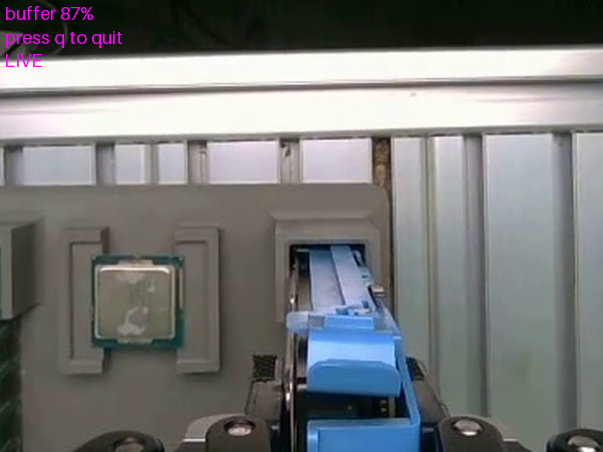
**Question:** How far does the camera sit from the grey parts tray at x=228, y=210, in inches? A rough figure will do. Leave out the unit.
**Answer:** 11

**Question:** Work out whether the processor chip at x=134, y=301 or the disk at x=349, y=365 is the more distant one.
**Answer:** processor chip

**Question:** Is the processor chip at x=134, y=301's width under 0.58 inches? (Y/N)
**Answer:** N

